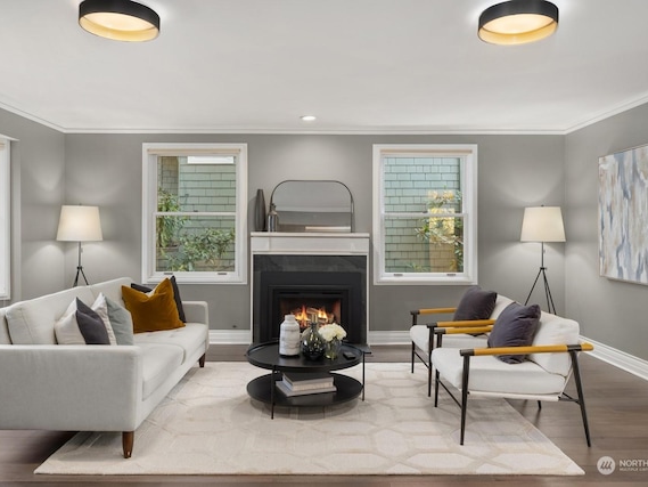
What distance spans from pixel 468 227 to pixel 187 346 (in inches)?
138

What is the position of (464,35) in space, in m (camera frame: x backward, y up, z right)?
(-3.13, 1.27, 0.86)

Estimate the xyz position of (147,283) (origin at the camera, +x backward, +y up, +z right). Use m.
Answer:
(-5.82, -0.46, -2.02)

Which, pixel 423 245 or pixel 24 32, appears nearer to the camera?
pixel 24 32

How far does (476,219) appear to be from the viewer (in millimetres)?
5815

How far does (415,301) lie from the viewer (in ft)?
19.2

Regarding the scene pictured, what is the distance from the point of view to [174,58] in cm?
354

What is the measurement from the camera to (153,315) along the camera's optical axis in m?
4.26

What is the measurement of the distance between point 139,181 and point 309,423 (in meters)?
3.73

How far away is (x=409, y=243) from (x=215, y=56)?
3.30 m

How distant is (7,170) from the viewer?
5.00 meters

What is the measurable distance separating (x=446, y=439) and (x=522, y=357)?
730 millimetres

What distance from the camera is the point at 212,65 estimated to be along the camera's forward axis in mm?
3683

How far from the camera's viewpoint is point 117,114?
5.20 metres

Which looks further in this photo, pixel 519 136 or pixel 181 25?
pixel 519 136

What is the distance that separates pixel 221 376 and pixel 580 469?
2.83 m

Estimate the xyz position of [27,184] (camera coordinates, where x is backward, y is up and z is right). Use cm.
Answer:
(-514, 60, -300)

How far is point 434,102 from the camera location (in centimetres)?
468

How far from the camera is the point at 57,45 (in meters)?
3.30

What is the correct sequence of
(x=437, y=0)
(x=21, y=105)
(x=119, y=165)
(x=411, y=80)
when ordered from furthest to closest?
1. (x=119, y=165)
2. (x=21, y=105)
3. (x=411, y=80)
4. (x=437, y=0)

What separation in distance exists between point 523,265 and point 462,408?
3.28 meters

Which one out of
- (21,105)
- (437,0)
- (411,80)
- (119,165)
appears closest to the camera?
(437,0)

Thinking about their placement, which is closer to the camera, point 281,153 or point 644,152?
point 644,152
